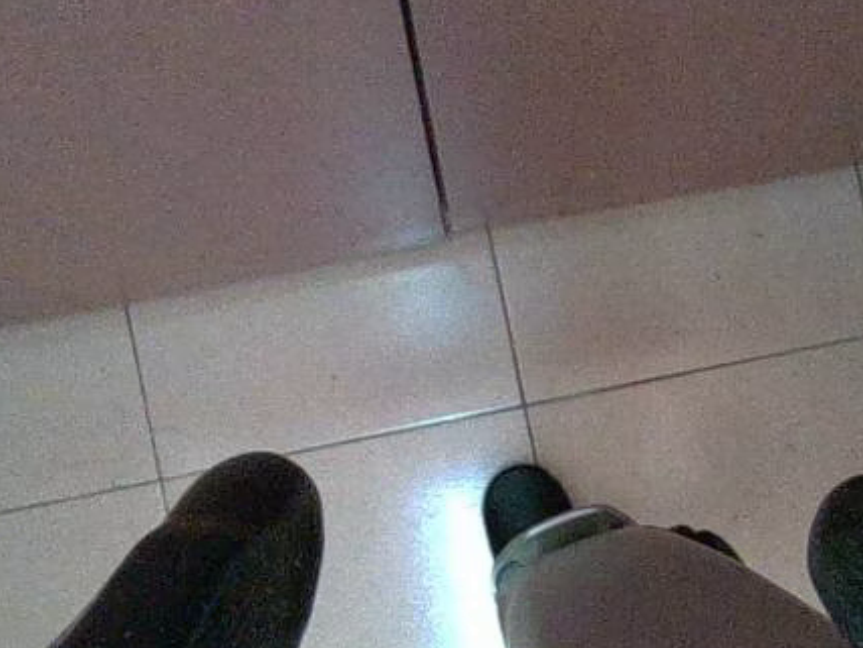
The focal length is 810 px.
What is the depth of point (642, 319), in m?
0.614
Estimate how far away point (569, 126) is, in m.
0.422
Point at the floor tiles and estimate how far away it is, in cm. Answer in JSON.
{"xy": [372, 364], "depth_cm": 61.3}
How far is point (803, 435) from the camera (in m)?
0.616
